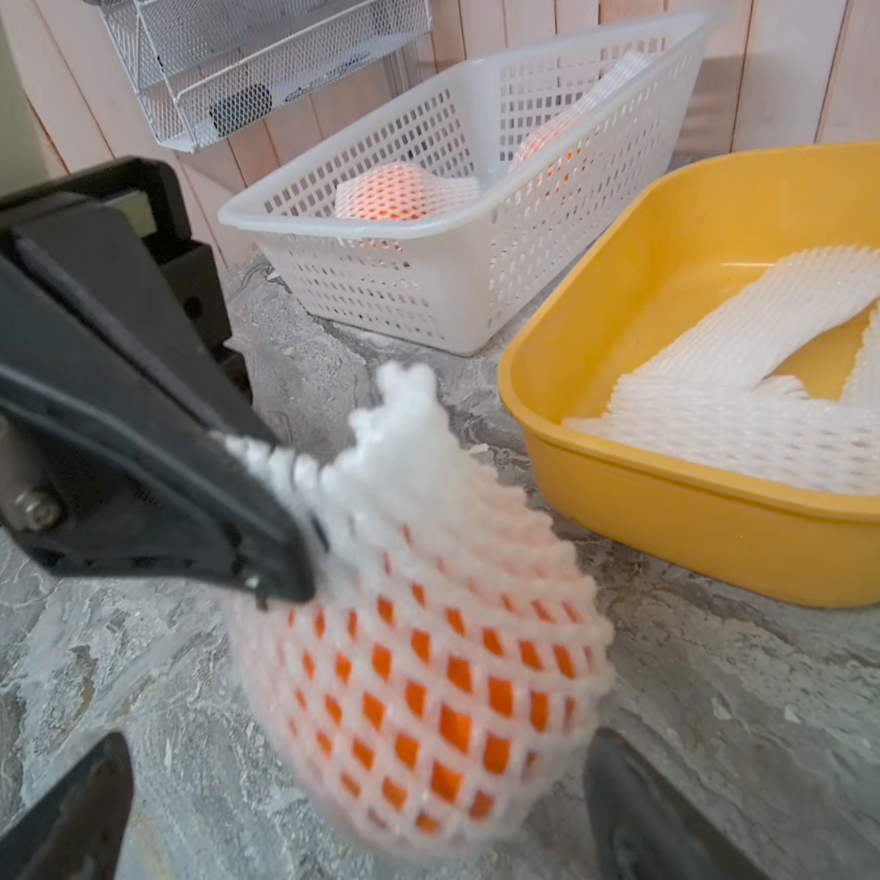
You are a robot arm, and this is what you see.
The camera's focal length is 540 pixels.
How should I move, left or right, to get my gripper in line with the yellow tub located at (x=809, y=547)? Right.
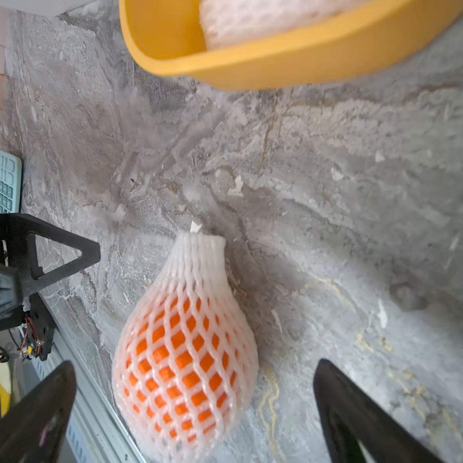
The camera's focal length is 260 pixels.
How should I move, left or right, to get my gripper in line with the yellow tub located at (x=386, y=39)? Right.
